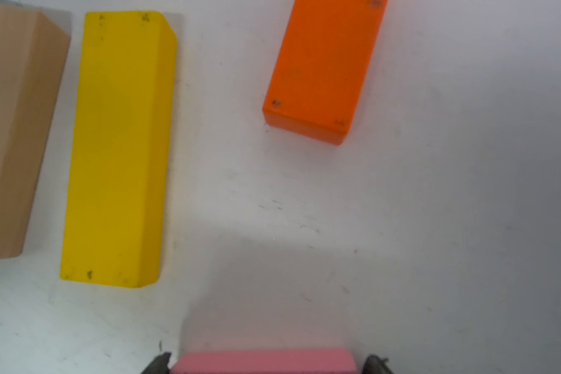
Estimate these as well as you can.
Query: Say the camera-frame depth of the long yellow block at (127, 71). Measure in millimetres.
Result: 93
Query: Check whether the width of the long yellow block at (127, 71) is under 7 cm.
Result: yes
